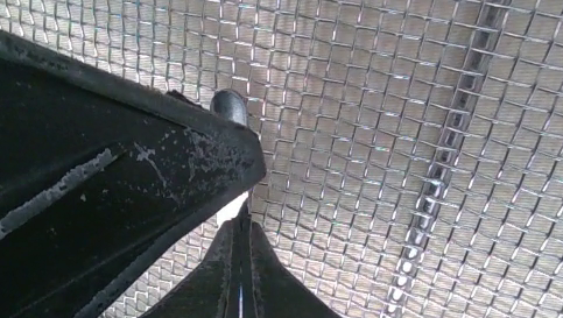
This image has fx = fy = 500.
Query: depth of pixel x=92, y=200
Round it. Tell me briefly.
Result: Approximately 9 centimeters.
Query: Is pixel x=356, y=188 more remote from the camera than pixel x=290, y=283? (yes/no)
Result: Yes.
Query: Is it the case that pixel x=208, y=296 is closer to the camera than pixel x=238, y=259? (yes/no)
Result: Yes.
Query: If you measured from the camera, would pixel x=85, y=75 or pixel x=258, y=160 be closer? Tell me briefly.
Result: That's pixel x=85, y=75.
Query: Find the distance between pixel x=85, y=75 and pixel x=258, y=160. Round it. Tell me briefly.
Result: My estimate is 5 centimeters.
